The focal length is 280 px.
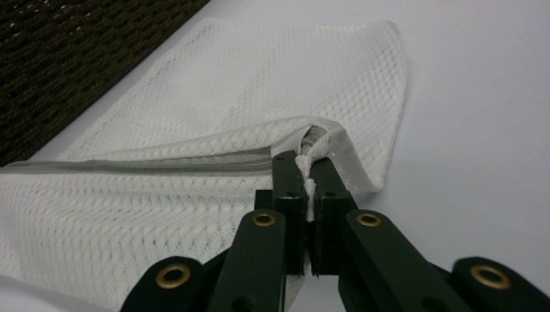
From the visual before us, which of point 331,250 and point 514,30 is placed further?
point 514,30

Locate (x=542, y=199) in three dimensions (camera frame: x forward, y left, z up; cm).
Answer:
(16.5, -15.8, -2.6)

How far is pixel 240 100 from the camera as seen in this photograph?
0.275m

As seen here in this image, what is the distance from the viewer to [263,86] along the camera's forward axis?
0.283m

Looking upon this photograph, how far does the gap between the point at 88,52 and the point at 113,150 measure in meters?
0.123

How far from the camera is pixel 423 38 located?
0.936ft

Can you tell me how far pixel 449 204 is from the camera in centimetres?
17.4

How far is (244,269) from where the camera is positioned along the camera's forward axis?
0.177 ft

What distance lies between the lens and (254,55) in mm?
322

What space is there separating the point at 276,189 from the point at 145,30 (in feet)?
1.170

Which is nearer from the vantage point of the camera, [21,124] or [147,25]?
[21,124]

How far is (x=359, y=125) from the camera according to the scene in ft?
0.743

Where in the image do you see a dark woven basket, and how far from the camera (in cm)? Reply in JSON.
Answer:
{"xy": [70, 59], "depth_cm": 28.6}

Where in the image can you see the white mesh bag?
(196,189)

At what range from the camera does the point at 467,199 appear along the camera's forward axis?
0.174 m

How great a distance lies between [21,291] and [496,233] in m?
0.299

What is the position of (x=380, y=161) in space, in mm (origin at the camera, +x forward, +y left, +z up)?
(200, -75, -4)

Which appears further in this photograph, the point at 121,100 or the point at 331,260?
the point at 121,100

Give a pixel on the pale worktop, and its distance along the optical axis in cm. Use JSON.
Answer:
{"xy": [481, 98], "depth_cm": 22.2}

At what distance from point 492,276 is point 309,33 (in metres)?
0.325
